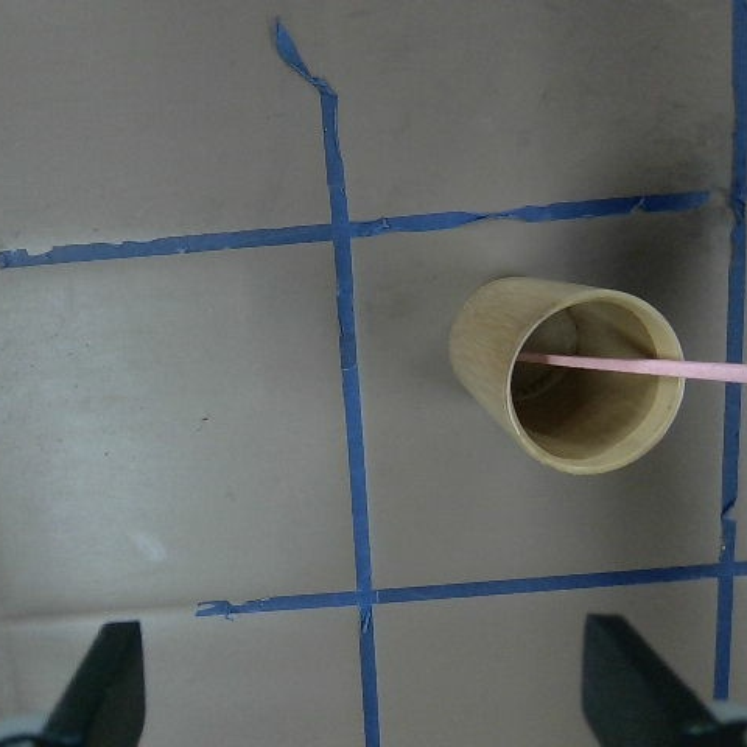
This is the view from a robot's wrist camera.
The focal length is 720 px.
Operator: How far above or below the gripper's pointing line does the pale pink chopstick sit in the in-hand camera?
(1) 5 cm up
(2) 5 cm down
Robot: (1)
Operator: Say how far the tool tip is from the cup.
(1) 26 cm
(2) 13 cm
Robot: (1)
Operator: Work out how far left or right the pale pink chopstick is from the claw.
(1) 15 cm left
(2) 15 cm right
Robot: (2)
